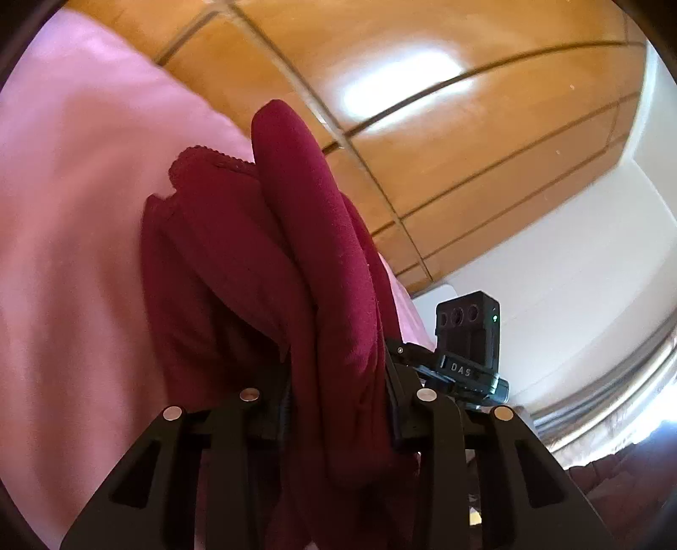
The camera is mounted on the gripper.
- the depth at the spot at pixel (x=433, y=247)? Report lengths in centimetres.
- About 108.4 centimeters.
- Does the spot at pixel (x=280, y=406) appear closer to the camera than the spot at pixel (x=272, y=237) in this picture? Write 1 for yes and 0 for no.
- 1
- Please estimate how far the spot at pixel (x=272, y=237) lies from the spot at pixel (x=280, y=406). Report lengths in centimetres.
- About 6.5 centimeters.
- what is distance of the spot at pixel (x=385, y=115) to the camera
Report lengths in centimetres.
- About 50.4 centimeters.
